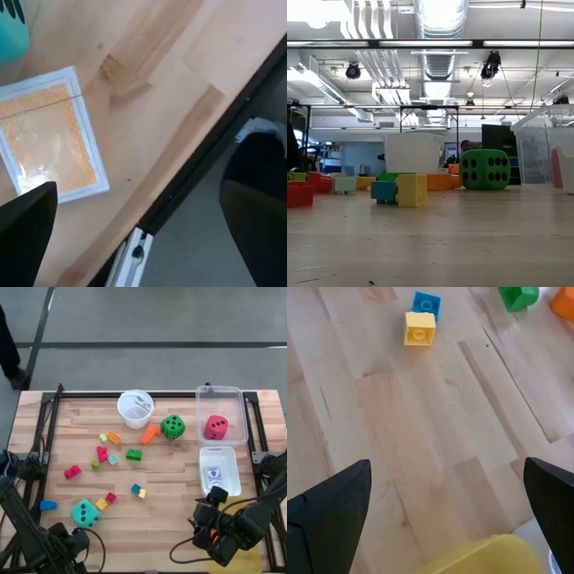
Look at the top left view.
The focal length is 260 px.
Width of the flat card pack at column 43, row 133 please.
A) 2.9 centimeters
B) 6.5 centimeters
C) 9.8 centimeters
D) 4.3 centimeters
B
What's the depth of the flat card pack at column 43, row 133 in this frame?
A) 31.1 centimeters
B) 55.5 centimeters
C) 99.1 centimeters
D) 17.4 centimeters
D
